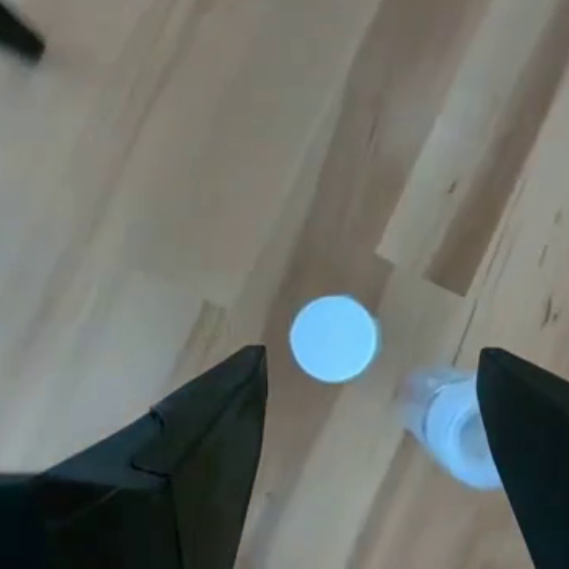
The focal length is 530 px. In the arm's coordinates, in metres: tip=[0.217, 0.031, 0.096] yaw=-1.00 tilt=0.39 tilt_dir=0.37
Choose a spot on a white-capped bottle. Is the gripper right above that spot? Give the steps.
White-capped bottle: pixel (334, 337)
Going straight down, the gripper lands at: (354, 349)
Error right in the image ≈ -0.007 m
Error up in the image ≈ 0.004 m
Image right, in the arm's axes = (cos(yaw), sin(yaw)) = (cos(-1.00), sin(-1.00)) = (0.540, -0.841)
Image up, in the arm's axes = (-sin(yaw), cos(yaw)) = (0.841, 0.540)
Move = error right × image right + error up × image up = -0.007 × (0.540, -0.841) + 0.004 × (0.841, 0.540) = (0.000, 0.008) m
New position = tip + move = (0.217, 0.031) + (0.000, 0.008) = (0.217, 0.039) m
Distance to move = √(0.000² + 0.008²) = 0.008 m
Lined up (within 0.02 m)? 0.008 < 0.02, so yes
